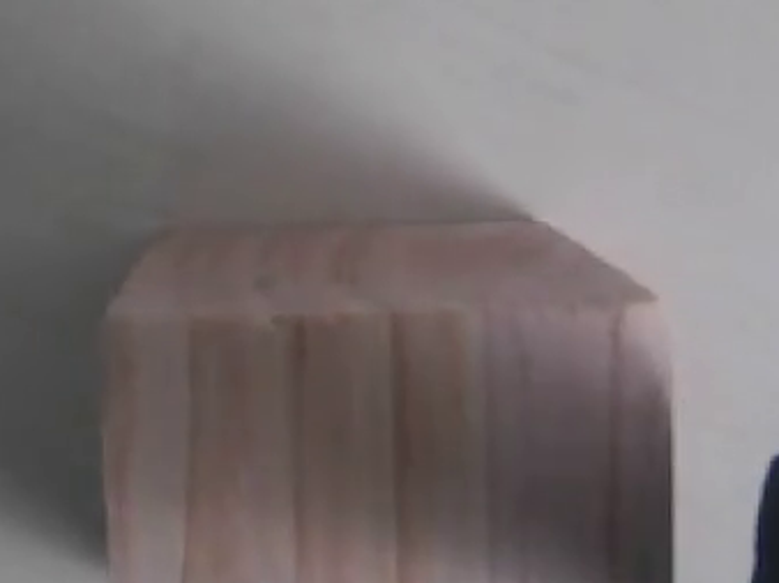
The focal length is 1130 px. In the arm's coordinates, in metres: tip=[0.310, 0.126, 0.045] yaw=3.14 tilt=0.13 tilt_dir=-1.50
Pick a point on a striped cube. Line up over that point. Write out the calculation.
Striped cube: at (383, 489)
Where the gripper would land: (301, 542)
Offset right in the image ≈ 0.009 m
Offset up in the image ≈ 0.006 m
Image right, in the arm's axes = (cos(yaw), sin(yaw)) = (cos(3.14), sin(3.14)) = (-1.000, 0.002)
Image up, in the arm's axes = (-sin(yaw), cos(yaw)) = (-0.002, -1.000)
Move = offset right × image right + offset up × image up = 0.009 × (-1.000, 0.002) + 0.006 × (-0.002, -1.000) = (-0.009, -0.006) m
New position = tip + move = (0.310, 0.126) + (-0.009, -0.006) = (0.301, 0.120) m
Length of the move = √((-0.009)² + (-0.006)²) = 0.011 m
Lined up before the move (within 0.02 m)? 0.011 < 0.02, so yes
